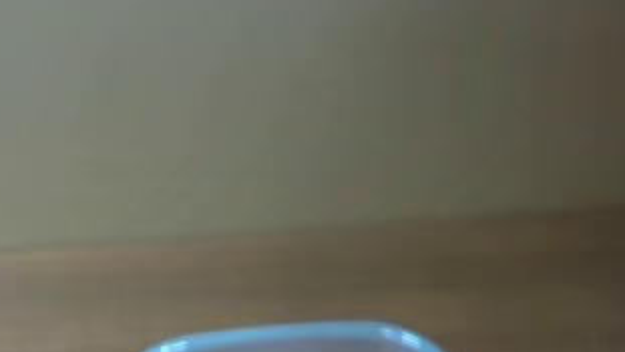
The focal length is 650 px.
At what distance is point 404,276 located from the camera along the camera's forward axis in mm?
560

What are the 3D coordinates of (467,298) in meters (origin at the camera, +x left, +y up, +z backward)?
(-0.117, -0.096, -0.527)

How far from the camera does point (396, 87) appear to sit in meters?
0.625

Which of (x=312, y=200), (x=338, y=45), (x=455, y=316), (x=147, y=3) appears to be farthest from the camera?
(x=312, y=200)

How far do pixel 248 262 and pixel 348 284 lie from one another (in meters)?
0.094

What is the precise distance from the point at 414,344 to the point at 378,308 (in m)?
0.176

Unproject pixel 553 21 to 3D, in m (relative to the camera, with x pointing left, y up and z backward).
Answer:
(-0.205, 0.133, -0.635)

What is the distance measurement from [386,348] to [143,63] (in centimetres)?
34.9

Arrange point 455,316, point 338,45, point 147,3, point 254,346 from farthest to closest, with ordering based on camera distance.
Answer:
point 338,45 → point 147,3 → point 455,316 → point 254,346

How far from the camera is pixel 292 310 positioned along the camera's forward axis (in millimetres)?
502

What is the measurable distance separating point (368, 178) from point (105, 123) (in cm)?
25.4

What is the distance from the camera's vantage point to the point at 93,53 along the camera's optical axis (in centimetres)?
55.6

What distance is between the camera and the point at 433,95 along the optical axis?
2.083ft

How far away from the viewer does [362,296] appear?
1.724 feet

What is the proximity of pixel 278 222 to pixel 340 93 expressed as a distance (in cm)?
13.5

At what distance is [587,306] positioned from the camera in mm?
518

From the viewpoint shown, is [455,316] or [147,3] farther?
[147,3]

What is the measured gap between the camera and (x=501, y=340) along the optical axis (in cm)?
47.3

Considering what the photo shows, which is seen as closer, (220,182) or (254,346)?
(254,346)

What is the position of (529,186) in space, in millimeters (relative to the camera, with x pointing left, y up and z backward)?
(-206, -12, -685)

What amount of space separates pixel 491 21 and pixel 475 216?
0.182 meters

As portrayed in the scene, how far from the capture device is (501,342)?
470 mm
